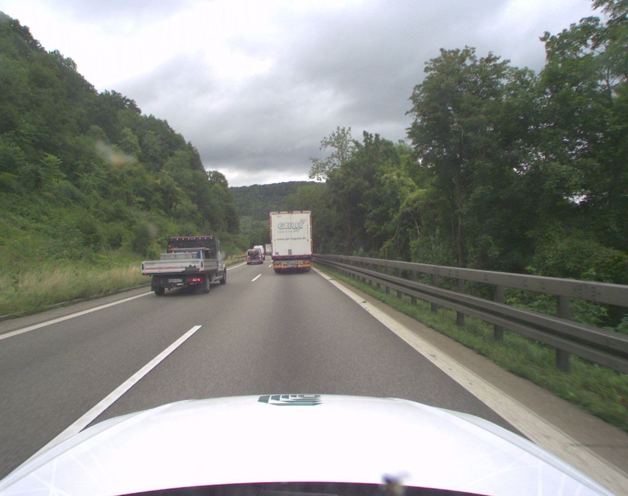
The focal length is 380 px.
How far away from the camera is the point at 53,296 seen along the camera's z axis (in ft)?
35.6

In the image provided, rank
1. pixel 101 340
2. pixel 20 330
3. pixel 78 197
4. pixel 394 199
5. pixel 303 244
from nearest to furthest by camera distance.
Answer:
pixel 101 340, pixel 20 330, pixel 303 244, pixel 394 199, pixel 78 197

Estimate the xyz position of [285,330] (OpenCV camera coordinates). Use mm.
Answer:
(-564, 1567, 7303)

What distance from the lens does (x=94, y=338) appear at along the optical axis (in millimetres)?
6670

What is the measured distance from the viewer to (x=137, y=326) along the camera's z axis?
25.8 feet

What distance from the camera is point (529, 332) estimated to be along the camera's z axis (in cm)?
490

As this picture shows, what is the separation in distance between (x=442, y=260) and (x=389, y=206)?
14357 mm

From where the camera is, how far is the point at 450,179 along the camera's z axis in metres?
19.3

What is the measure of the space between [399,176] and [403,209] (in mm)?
3780

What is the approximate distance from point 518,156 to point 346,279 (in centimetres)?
851

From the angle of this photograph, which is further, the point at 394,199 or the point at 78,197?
the point at 78,197

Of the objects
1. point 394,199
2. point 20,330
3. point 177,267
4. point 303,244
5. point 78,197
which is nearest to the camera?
point 20,330

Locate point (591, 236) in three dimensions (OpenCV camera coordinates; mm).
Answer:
(9478, -379, 13972)

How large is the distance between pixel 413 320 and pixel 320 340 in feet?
9.08

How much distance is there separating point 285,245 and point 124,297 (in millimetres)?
11004

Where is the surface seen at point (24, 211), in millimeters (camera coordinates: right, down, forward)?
(-39514, -4968, 49106)

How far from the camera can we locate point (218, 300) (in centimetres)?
1218

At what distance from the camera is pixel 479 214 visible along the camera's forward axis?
16.6m

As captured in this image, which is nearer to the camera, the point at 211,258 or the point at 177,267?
the point at 177,267

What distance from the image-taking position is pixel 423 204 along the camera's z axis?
22989 millimetres

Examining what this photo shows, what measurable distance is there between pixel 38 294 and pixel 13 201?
51442 millimetres

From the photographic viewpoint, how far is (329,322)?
8139 mm

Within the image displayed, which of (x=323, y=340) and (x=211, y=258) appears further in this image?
(x=211, y=258)
